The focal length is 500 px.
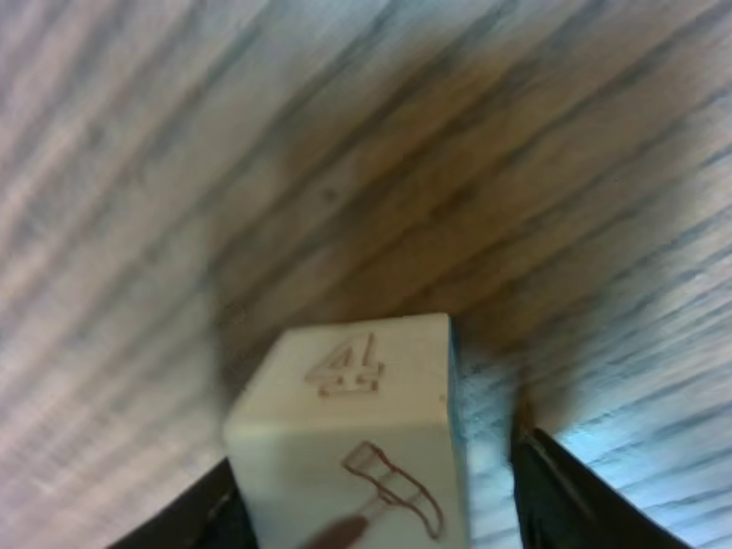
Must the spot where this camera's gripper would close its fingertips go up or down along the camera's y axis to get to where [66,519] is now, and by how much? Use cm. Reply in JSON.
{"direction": "down", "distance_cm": 2.4}

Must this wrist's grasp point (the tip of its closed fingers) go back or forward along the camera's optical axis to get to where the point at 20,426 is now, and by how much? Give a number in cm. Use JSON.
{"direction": "forward", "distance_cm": 1.8}

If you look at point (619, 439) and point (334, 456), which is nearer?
point (334, 456)

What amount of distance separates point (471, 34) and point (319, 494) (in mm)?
70

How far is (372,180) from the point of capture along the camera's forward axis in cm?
8.1

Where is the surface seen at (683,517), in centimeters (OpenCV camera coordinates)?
(6.4, 4.9, 9.5)

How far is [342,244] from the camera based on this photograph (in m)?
0.085

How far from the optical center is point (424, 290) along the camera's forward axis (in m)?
0.086

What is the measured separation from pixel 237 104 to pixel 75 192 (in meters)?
0.035

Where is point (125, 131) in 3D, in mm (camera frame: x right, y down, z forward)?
(-40, -24, 84)

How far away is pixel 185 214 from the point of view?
0.289 feet

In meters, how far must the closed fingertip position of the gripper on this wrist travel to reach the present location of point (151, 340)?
0.052

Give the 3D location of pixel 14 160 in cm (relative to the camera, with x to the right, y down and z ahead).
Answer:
(-6.1, -2.0, 9.0)

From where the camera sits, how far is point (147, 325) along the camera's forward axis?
0.098m

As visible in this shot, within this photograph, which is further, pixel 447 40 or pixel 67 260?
pixel 67 260

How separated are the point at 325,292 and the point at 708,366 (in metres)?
0.069

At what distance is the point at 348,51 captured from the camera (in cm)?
7.4

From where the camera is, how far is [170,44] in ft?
0.257

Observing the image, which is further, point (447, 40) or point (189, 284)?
point (189, 284)

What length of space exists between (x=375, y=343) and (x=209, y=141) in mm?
43

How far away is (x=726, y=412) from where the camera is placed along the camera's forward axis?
85mm

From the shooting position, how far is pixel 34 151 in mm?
88

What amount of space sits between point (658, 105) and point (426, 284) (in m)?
0.045

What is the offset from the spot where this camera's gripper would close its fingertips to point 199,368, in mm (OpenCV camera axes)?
(-39, -16, 5)

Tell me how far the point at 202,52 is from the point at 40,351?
69 mm
